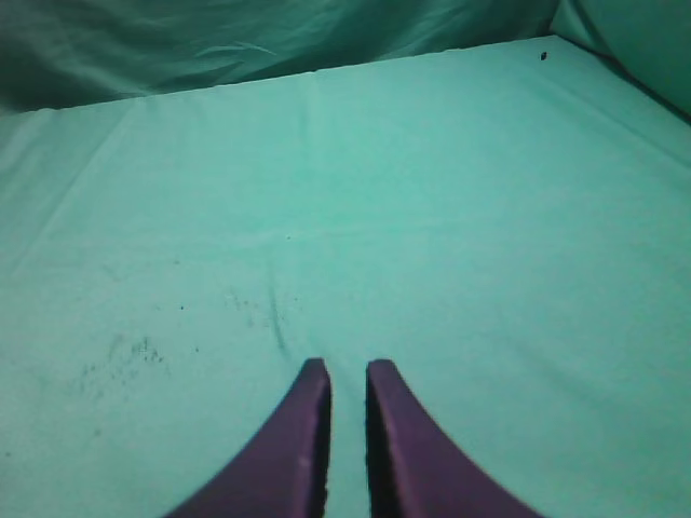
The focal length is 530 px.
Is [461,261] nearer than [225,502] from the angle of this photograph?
No

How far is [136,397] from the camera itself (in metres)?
0.303

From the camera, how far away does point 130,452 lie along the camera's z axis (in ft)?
0.903

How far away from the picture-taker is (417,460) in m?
0.076

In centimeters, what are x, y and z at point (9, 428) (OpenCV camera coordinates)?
(-18.9, 10.6, 29.8)

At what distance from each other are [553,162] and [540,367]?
8.15 inches

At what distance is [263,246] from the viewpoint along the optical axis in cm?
39.8

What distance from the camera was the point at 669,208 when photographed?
361 millimetres

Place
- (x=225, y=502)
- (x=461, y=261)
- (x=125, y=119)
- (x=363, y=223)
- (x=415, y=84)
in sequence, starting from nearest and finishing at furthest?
(x=225, y=502)
(x=461, y=261)
(x=363, y=223)
(x=415, y=84)
(x=125, y=119)

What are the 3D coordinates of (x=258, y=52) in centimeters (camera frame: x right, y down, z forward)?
(-11.8, -24.8, 70.4)

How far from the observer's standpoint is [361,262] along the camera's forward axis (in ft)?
1.202

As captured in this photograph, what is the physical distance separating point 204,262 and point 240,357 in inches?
4.08

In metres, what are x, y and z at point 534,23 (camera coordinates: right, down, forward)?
(0.229, -0.266, 0.655)

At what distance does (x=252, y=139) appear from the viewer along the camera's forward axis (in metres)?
0.545

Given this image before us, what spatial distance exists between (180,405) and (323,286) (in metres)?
0.113

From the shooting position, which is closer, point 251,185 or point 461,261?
point 461,261

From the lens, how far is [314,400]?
3.69 inches

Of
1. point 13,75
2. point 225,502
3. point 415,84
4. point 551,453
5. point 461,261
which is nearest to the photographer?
point 225,502

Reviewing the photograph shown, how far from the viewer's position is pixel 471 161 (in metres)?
0.447

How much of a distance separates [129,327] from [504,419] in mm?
240

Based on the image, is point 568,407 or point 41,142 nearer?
point 568,407

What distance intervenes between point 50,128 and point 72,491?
20.59 inches

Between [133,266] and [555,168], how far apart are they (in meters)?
0.335
